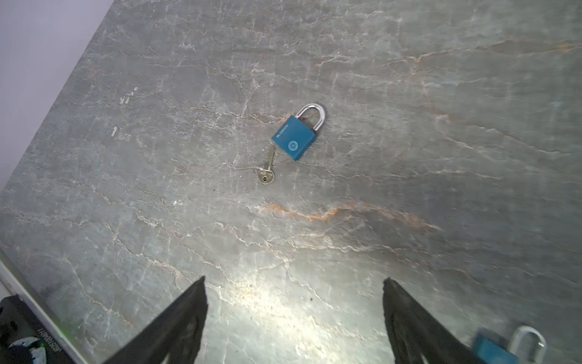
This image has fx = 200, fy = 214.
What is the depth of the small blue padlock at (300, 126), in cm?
22.4
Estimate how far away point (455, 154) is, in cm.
19.6
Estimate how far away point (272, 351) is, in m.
0.198
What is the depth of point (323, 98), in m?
0.240
